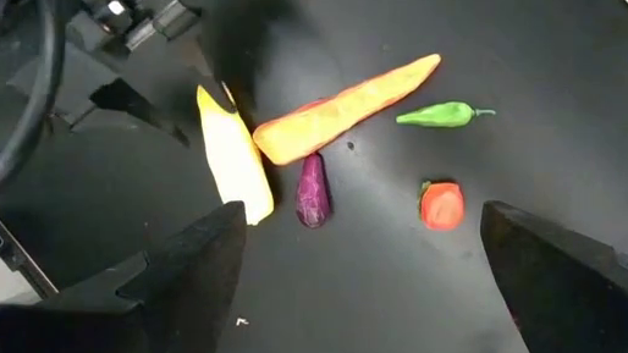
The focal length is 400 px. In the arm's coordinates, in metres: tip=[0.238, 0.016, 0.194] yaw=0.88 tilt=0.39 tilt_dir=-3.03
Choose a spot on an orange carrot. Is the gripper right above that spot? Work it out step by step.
Orange carrot: at (291, 137)
Where the gripper would land: (426, 158)
Gap right in the image ≈ -0.094 m
Gap up in the image ≈ 0.017 m
Image right, in the arm's axes = (cos(yaw), sin(yaw)) = (cos(0.88), sin(0.88)) = (0.637, 0.771)
Image up, in the arm's axes = (-sin(yaw), cos(yaw)) = (-0.771, 0.637)
Move = gap right * image right + gap up * image up = -0.094 * (0.637, 0.771) + 0.017 * (-0.771, 0.637) = (-0.073, -0.062) m
Goal = tip + move = (0.238, 0.016) + (-0.073, -0.062) = (0.165, -0.046) m
Length of the move = sqrt((-0.073)^2 + (-0.062)^2) = 0.096 m
Lined up (within 0.02 m)? 0.096 >= 0.02, so no
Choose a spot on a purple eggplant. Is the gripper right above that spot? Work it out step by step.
Purple eggplant: at (312, 202)
Where the gripper would land: (426, 158)
Gap right in the image ≈ -0.083 m
Gap up in the image ≈ -0.033 m
Image right, in the arm's axes = (cos(yaw), sin(yaw)) = (cos(0.88), sin(0.88)) = (0.637, 0.771)
Image up, in the arm's axes = (-sin(yaw), cos(yaw)) = (-0.771, 0.637)
Move = gap right * image right + gap up * image up = -0.083 * (0.637, 0.771) + (-0.033) * (-0.771, 0.637) = (-0.027, -0.085) m
Goal = tip + move = (0.238, 0.016) + (-0.027, -0.085) = (0.211, -0.069) m
Length of the move = sqrt((-0.027)^2 + (-0.085)^2) = 0.089 m
Lined up (within 0.02 m)? 0.089 >= 0.02, so no
